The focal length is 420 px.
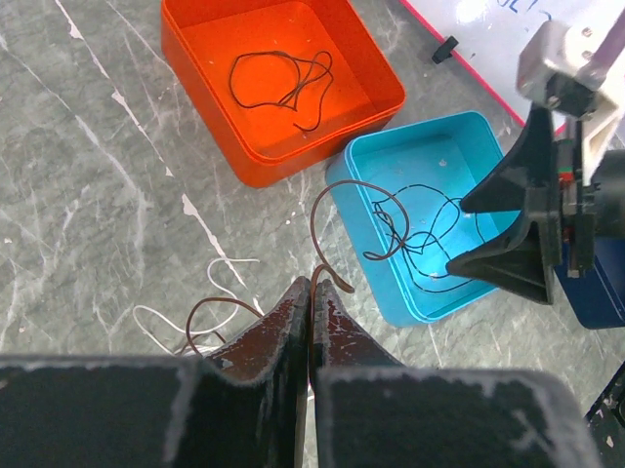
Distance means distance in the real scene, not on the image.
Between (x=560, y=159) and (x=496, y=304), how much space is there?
0.873ft

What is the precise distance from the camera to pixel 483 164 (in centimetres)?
47.5

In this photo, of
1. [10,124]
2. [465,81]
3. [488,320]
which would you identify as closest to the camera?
[10,124]

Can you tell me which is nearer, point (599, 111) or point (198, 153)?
point (599, 111)

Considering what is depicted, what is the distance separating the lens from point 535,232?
0.819ft

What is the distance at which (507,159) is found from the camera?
0.310m

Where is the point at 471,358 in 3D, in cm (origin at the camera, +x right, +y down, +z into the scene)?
(16.6, 13.0, 43.1)

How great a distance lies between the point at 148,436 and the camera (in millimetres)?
31

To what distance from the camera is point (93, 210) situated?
0.360m

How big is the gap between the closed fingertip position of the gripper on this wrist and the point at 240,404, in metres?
0.106

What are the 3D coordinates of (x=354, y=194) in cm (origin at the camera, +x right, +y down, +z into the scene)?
(4.0, -3.7, 39.2)

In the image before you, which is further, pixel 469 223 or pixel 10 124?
pixel 469 223

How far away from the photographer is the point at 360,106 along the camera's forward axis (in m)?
0.472

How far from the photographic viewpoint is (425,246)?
0.449 m

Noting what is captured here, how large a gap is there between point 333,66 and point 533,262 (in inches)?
12.37

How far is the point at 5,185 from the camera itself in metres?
0.344

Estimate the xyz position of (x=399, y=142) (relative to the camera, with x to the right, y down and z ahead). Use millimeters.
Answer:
(98, -101, 466)

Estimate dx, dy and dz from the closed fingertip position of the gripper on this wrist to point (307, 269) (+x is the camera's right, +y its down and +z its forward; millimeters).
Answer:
(-5, 16, 253)

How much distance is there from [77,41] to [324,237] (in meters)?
0.292

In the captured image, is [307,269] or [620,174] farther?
[307,269]

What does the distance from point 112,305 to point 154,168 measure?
12.5cm

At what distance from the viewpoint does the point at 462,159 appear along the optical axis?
49.8cm

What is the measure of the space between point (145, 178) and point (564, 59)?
32.7 cm

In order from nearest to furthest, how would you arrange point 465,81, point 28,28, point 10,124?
point 10,124
point 28,28
point 465,81

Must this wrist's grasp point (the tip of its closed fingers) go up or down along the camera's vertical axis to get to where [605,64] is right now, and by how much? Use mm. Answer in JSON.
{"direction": "up", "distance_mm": 98}

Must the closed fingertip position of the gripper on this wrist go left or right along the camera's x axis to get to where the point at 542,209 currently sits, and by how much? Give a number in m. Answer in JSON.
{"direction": "right", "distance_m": 0.125}

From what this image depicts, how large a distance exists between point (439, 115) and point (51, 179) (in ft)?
1.364
